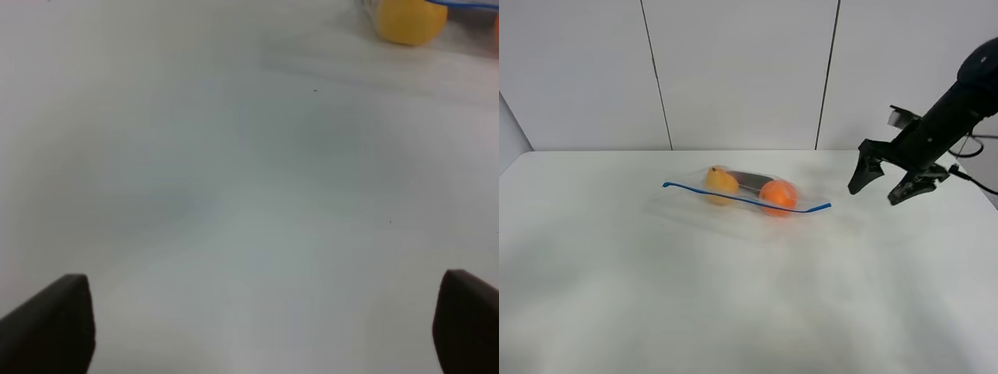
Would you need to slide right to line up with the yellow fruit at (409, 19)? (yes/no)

Yes.

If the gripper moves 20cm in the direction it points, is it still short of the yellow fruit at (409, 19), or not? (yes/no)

Yes.

